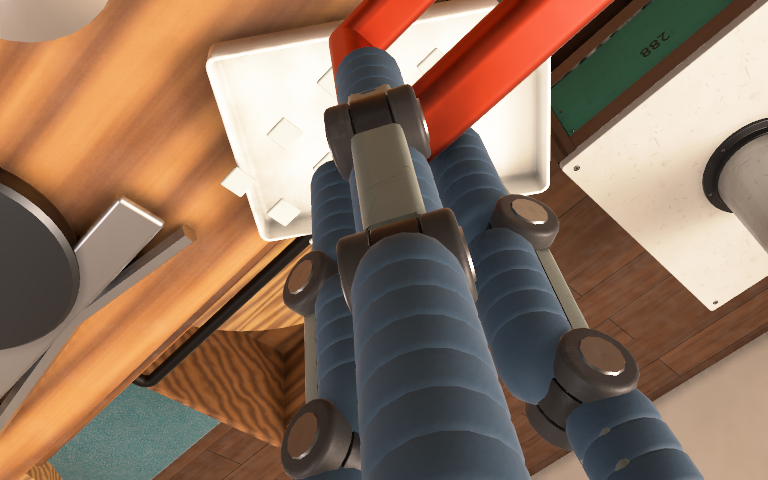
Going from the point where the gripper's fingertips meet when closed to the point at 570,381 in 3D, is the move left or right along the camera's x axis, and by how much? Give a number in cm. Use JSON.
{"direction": "right", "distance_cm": 2.9}

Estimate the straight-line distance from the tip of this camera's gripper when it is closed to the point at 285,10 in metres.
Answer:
0.310

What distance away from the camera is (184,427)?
1.972m

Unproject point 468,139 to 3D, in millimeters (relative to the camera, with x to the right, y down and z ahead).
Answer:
(21, -25, 178)

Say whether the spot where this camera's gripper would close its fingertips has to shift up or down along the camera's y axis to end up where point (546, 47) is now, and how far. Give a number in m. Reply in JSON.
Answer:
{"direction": "up", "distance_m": 0.024}

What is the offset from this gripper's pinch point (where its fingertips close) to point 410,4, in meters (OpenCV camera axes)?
(0.006, -0.055, 0.049)

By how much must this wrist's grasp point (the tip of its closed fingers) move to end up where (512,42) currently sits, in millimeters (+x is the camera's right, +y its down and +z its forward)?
(26, -25, -18)

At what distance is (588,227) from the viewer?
1.713 m

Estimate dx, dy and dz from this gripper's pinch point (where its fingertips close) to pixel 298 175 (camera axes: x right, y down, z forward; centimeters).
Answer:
(-6.6, -2.9, 35.0)

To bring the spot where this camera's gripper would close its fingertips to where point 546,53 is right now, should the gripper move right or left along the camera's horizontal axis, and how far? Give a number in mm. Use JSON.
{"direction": "right", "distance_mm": 35}

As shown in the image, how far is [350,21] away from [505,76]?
83mm

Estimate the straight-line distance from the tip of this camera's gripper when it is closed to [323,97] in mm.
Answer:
326

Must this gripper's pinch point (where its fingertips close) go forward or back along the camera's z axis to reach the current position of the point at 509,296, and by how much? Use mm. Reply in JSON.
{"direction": "back", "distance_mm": 40}

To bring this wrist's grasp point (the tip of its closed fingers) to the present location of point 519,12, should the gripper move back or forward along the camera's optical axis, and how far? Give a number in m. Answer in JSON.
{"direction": "back", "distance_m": 0.021}

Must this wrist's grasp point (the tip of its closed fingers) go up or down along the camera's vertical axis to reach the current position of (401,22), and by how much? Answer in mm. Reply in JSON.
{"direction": "up", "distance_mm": 51}

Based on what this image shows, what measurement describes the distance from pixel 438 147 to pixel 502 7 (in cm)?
3.5

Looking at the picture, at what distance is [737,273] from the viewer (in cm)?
140.9

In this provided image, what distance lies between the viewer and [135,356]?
24.68 inches

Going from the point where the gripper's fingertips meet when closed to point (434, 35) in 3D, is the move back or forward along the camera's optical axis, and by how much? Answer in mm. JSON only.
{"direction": "forward", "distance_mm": 294}

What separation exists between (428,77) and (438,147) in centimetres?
1.7
